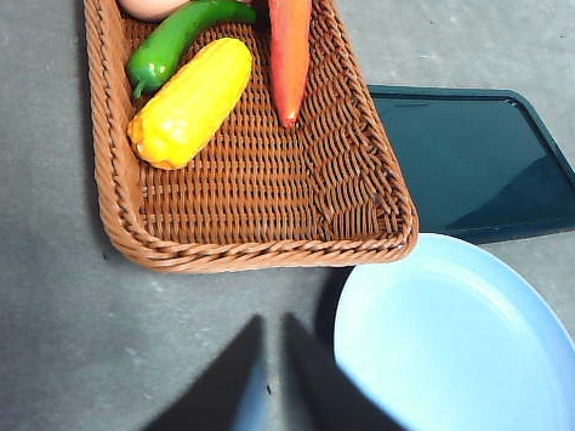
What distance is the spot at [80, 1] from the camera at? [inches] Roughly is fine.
17 inches
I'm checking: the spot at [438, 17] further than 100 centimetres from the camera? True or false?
false
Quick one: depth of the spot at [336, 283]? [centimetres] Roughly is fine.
39 centimetres
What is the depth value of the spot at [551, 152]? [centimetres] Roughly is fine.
57 centimetres
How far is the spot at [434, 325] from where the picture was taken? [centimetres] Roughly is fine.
40 centimetres
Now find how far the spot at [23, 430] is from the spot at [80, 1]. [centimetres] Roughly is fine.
32 centimetres
